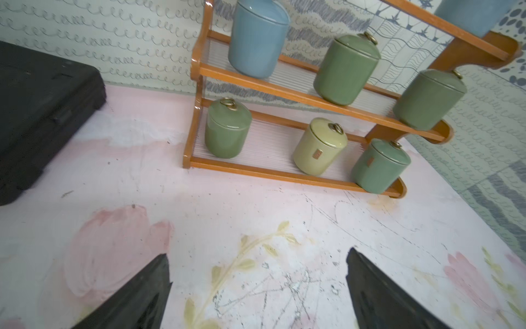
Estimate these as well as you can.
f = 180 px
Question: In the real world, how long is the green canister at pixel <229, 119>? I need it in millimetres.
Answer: 96 mm.

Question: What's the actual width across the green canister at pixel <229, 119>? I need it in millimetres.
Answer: 68 mm.

